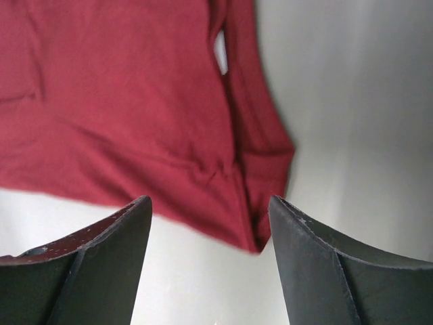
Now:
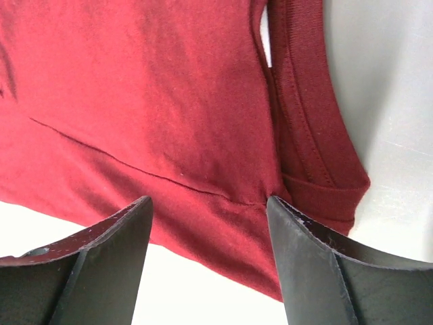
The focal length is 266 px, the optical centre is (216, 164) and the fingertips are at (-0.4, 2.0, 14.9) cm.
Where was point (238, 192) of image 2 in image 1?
[207, 165]
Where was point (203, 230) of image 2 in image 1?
[183, 197]
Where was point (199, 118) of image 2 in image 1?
[179, 110]
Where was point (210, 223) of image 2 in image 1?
[188, 191]
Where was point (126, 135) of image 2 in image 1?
[127, 126]
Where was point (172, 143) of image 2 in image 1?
[160, 130]
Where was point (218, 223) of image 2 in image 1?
[194, 191]
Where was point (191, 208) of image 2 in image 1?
[174, 179]
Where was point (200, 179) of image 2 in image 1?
[180, 156]
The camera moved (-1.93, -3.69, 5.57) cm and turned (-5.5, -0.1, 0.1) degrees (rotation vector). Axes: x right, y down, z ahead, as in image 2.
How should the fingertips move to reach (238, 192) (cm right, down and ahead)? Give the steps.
Same point in image 1: (207, 165)
Lens distortion: small
Without the rotation = (207, 165) rotated by (5.5, 0.1, -0.1) degrees = (207, 139)
Parallax in y = 139 − 192 = -53 px
Pixels from centre = 139 − 164 = -25 px
Depth = (focal length × move down − pixels from centre × move ahead) ÷ parallax = (266 × (-3.69) − (-25) × 5.57) ÷ (-53) = (-981.54 − (-139.25)) ÷ (-53) = -842.29 ÷ (-53) = 15.9 cm
Right of the camera = (x − centre x) × depth ÷ focal length = (238 − 216) × 15.9 ÷ 266 = 1.3 cm
Down from the camera = (y − centre y) × depth ÷ focal length = (192 − 164) × 15.9 ÷ 266 = 1.7 cm
From the fingertips = (right, down, depth) − fingertips = (1.3, 1.7, 15.9) − (-0.4, 2.0, 14.9) = (1.7, -0.3, 1.0) cm
Between the fingers? maybe
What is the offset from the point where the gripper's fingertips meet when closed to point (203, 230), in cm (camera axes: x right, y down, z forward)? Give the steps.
Same point in image 1: (183, 197)
Lens distortion: small
Without the rotation = (183, 197) rotated by (5.5, 0.1, -0.1) degrees = (184, 171)
Parallax in y = 171 − 230 = -59 px
Pixels from centre = 171 − 164 = 7 px
Depth = (focal length × move down − pixels from centre × move ahead) ÷ parallax = (266 × (-3.69) − 7 × 5.57) ÷ (-59) = (-981.54 − 38.99) ÷ (-59) = -1020.53 ÷ (-59) = 17.3 cm
Right of the camera = (x − centre x) × depth ÷ focal length = (203 − 216) × 17.3 ÷ 266 = -0.8 cm
Down from the camera = (y − centre y) × depth ÷ focal length = (230 − 164) × 17.3 ÷ 266 = 4.3 cm
From the fingertips = (right, down, depth) − fingertips = (-0.8, 4.3, 17.3) − (-0.4, 2.0, 14.9) = (-0.4, 2.3, 2.4) cm
Between the fingers? no
